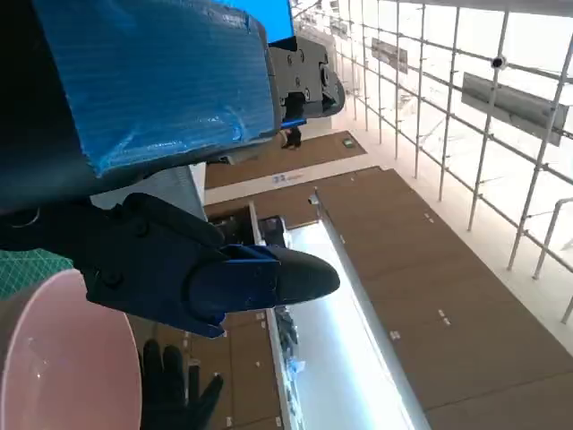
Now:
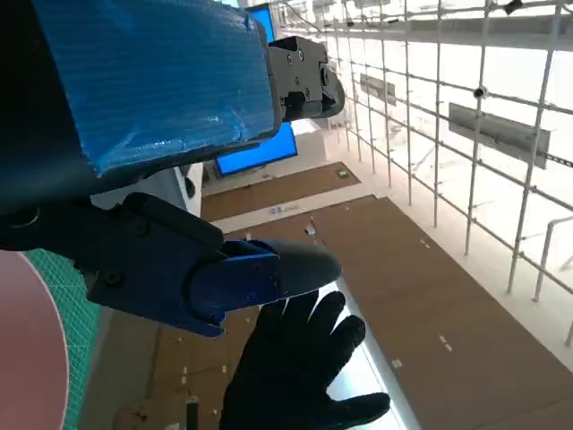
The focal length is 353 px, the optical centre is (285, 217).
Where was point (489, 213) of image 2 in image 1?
[496, 189]
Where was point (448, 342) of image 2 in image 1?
[446, 316]
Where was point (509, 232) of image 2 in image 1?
[515, 209]
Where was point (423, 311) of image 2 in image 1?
[424, 285]
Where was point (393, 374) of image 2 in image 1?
[391, 344]
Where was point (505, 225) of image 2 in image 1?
[511, 202]
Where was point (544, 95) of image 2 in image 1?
[567, 68]
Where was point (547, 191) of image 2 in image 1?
[559, 169]
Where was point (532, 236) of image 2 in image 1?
[538, 214]
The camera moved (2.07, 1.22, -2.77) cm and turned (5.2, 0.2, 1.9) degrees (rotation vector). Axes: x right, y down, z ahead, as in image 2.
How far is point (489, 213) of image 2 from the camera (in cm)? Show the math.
In image 1: (496, 189)
Lens distortion: small
With the camera's turn undone = (496, 189) rotated by (-5.2, -0.2, -1.9) degrees = (493, 214)
Shift in x = 493 - 489 = 4 px, too small to triangulate
Depth by eye ≈ 293.9 cm
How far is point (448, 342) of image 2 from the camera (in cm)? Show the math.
In image 1: (446, 316)
Lens distortion: small
With the camera's turn undone = (446, 316) rotated by (-5.2, -0.2, -1.9) degrees = (453, 346)
Shift in x = 453 - 448 = 5 px, too small to triangulate
Depth by eye ≈ 214.8 cm
